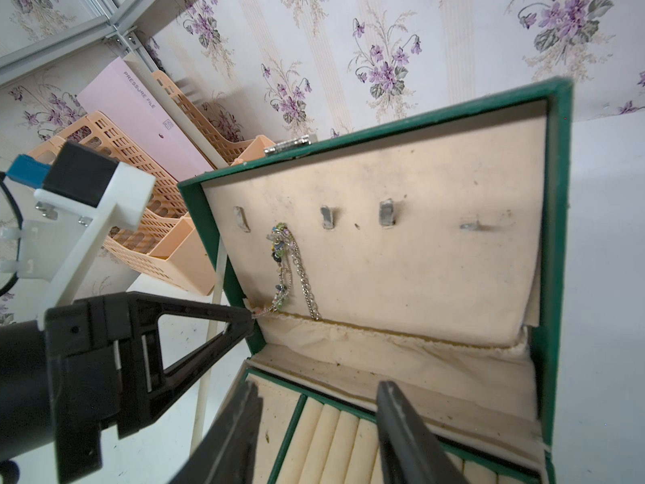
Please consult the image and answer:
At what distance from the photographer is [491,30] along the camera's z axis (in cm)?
37.6

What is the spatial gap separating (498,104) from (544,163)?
0.102 ft

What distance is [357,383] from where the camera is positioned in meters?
0.210

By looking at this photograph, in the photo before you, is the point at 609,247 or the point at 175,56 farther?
the point at 175,56

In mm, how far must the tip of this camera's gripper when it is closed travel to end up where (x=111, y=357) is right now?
87

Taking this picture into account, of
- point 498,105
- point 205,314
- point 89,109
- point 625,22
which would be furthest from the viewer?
point 89,109

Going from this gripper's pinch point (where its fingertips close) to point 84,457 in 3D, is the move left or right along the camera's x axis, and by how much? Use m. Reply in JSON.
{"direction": "left", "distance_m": 0.089}

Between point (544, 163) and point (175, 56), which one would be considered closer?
point (544, 163)

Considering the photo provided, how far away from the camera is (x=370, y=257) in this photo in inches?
6.90

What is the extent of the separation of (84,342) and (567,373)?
30.4cm

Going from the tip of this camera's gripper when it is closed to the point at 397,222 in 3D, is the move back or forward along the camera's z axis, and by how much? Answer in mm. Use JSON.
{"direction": "forward", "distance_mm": 61}

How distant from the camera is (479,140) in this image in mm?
121

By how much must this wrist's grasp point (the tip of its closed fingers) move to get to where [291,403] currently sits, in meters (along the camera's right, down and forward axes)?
(-0.022, 0.071, 0.123)

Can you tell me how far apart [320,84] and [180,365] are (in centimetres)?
51.1

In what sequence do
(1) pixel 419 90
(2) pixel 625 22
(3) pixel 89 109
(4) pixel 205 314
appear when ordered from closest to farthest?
(4) pixel 205 314 → (2) pixel 625 22 → (1) pixel 419 90 → (3) pixel 89 109

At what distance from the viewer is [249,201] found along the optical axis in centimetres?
20.2

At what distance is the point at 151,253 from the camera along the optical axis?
42.1 cm

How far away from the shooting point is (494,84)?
41.3cm

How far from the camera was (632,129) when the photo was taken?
0.335m

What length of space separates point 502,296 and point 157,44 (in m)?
0.800

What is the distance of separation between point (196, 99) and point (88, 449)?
741 millimetres

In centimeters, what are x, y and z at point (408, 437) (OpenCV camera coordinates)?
(2.1, 4.5, 6.8)

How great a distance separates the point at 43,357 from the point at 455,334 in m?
0.209

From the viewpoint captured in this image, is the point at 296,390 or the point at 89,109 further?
the point at 89,109

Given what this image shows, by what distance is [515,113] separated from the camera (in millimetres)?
110

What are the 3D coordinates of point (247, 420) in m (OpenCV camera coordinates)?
(-0.024, 0.053, 0.086)

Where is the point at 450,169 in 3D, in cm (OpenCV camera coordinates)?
(6.1, -3.2, 13.2)
